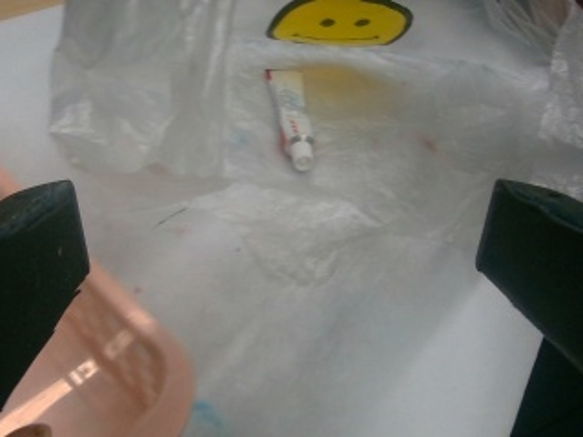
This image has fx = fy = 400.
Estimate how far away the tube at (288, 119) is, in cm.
30.7
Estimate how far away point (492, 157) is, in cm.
31.2
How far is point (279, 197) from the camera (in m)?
0.261
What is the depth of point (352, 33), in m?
0.333
